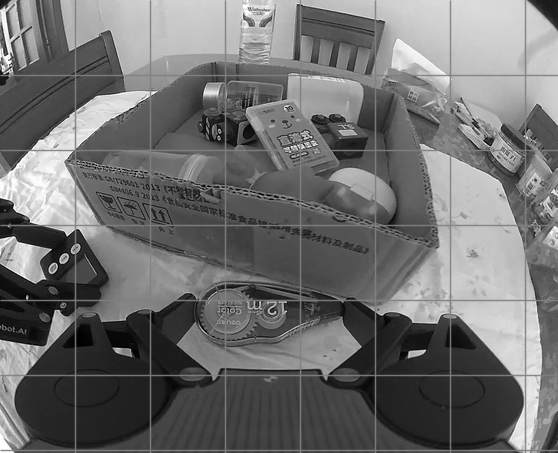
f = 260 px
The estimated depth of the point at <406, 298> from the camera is 177 mm.
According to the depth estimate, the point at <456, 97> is 891 mm from the camera.
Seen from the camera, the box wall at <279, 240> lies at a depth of 140 mm.
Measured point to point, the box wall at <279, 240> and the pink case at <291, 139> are 120 mm apart.
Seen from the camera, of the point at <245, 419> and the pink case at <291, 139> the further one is the pink case at <291, 139>.
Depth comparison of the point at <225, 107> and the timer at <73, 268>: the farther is the point at <225, 107>.
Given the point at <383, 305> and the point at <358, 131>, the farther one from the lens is the point at <358, 131>.
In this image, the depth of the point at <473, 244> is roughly 213 mm.
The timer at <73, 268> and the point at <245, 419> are 194 mm apart.
